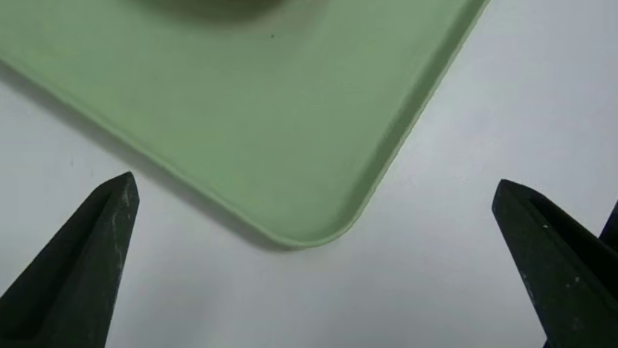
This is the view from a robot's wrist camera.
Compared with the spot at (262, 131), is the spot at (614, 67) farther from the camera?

Yes.

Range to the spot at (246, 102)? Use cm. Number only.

24.5

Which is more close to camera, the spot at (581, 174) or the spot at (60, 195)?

spot at (60, 195)

